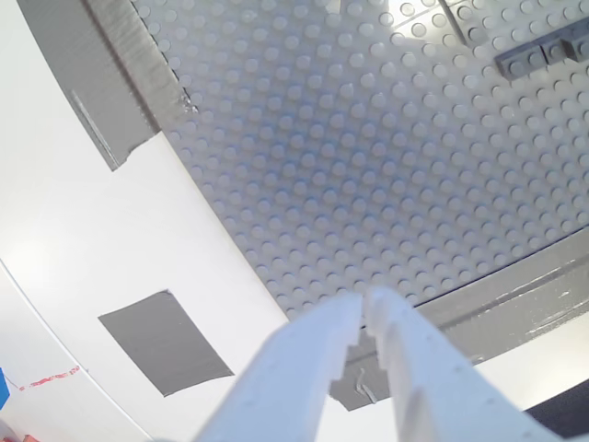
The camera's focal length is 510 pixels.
When you look at this picture and think about how far things are from the camera, which would you say is nearer, point (288,230) or point (120,29)?
Answer: Point (120,29)
When you look at this picture and think about how far things are from the camera, which would you say is nearer, point (488,169) or point (201,273)?
Answer: Point (488,169)
What distance separates point (144,194) from the camera (millimeters)?
Answer: About 197 mm
Camera-to-point (444,213) range (millimeters)?
Answer: About 189 mm
What's the z-distance of point (574,180) from the camera (millimeters)?
Answer: About 178 mm
